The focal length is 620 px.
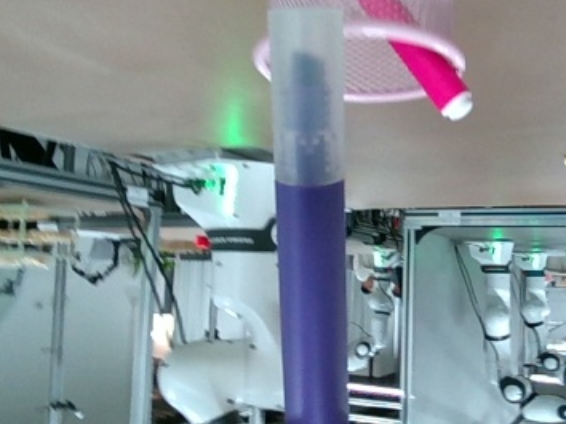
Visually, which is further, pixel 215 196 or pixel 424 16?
pixel 215 196

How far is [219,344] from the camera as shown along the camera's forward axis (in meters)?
0.969

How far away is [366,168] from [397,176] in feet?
0.298

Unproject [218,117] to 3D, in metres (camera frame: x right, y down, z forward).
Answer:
(-0.075, -0.112, 0.754)

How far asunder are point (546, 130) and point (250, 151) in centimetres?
42.3

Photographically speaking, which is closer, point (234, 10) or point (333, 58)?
point (333, 58)

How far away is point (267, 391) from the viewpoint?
944mm

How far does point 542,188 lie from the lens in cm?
118.0

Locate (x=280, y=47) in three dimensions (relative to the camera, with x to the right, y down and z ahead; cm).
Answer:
(0.0, -3.3, 12.4)

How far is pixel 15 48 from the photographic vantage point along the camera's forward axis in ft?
1.810

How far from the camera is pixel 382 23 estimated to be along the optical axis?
0.743ft

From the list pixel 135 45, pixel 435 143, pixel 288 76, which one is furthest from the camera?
pixel 435 143

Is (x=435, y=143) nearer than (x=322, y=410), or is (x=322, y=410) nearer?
(x=322, y=410)

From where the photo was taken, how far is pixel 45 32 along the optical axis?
1.678 feet

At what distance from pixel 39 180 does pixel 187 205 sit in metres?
0.755

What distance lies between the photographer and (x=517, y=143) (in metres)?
0.806

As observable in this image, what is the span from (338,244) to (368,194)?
1.251 meters

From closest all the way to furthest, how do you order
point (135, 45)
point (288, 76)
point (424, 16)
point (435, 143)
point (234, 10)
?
point (288, 76), point (424, 16), point (234, 10), point (135, 45), point (435, 143)

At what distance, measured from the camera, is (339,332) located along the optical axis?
0.452 ft

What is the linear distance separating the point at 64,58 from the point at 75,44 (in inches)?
1.79

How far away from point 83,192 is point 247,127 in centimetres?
106.2

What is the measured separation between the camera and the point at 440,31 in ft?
0.789

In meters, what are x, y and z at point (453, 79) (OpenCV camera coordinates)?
(0.071, -0.056, 0.255)
